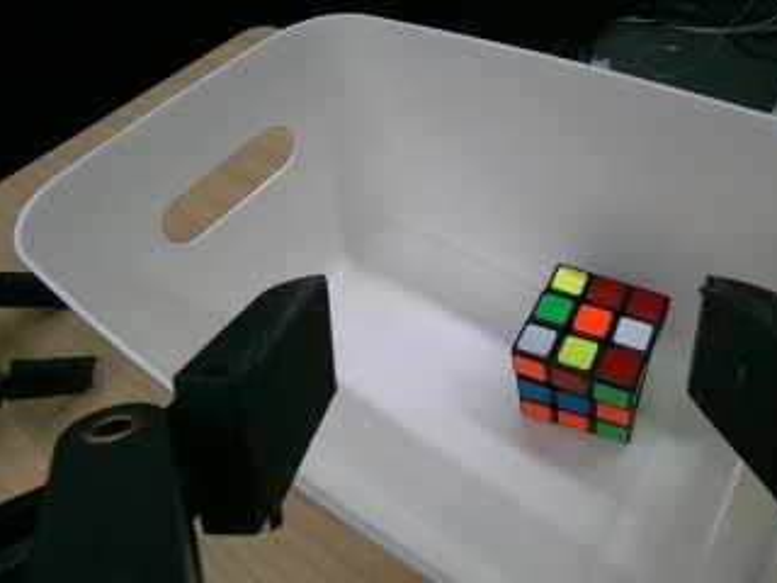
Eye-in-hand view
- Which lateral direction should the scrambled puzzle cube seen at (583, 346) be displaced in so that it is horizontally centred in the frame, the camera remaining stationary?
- Left
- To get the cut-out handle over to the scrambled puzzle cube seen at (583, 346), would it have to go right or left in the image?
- Right
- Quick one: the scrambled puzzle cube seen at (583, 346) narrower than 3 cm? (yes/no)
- No
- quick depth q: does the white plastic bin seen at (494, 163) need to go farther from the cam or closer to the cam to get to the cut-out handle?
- Farther
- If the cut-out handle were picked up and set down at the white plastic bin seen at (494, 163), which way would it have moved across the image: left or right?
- Right
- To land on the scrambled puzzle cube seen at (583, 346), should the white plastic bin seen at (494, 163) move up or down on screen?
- Down
